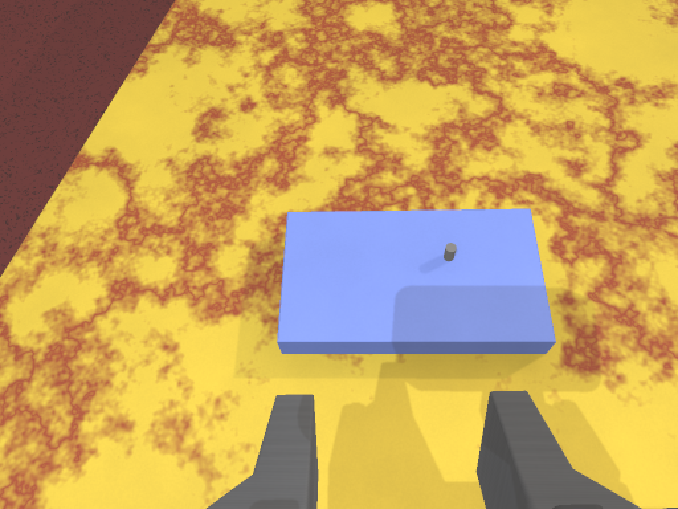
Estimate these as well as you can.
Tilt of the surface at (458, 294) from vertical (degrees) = 90
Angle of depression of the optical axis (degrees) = 60
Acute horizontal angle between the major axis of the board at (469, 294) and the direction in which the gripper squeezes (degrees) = 2
